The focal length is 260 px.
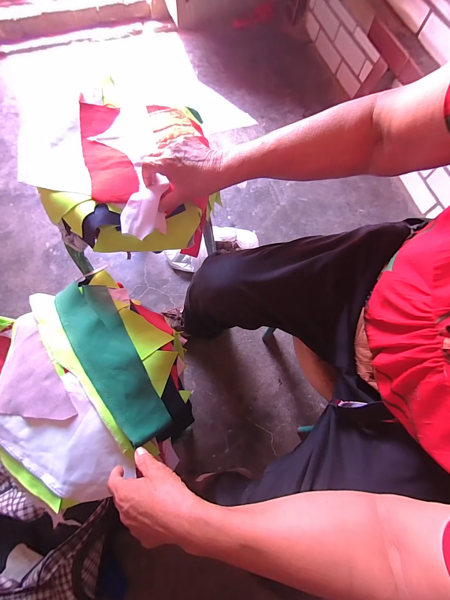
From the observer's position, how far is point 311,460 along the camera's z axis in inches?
12.75

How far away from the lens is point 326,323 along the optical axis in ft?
1.28

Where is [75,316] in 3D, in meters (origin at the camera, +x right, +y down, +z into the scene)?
(-0.264, 0.033, 0.439)

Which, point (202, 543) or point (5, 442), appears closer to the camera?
point (202, 543)

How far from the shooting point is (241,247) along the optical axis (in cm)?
86.8

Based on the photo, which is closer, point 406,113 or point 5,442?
point 406,113

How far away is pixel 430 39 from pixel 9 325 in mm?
1422

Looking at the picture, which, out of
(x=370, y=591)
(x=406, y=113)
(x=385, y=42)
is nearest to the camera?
(x=370, y=591)

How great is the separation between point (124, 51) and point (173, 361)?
172.0cm

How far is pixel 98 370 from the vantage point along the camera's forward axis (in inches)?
15.51

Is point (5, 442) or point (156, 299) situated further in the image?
point (156, 299)

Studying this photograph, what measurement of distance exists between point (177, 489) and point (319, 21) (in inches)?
75.82

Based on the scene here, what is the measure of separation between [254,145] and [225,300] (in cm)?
21.1

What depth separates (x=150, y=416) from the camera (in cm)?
39.0

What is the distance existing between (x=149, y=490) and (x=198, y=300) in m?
0.27

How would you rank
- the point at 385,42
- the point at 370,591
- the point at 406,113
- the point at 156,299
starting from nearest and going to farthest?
the point at 370,591 < the point at 406,113 < the point at 156,299 < the point at 385,42

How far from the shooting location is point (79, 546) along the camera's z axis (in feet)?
1.50

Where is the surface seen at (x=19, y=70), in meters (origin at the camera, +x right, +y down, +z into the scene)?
(-1.005, -1.090, 1.312)

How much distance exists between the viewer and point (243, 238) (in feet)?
2.84

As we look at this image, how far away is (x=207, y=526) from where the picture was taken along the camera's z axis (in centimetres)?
22.6

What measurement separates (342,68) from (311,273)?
55.05 inches

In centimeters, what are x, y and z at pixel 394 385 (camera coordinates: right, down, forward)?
(18.5, 9.7, 29.4)

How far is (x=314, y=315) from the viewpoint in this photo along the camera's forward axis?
1.286 feet
